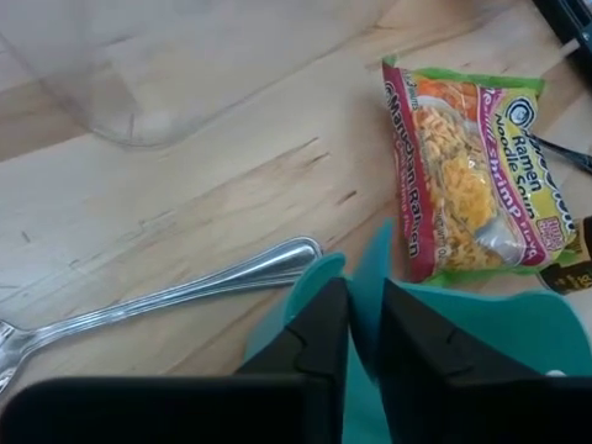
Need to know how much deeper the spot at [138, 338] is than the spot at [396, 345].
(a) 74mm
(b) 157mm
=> a
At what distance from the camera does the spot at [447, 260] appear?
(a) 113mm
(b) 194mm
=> b
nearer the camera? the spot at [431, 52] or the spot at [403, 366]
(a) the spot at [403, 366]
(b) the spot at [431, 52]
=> a
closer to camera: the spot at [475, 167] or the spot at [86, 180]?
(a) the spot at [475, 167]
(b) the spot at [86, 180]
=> b
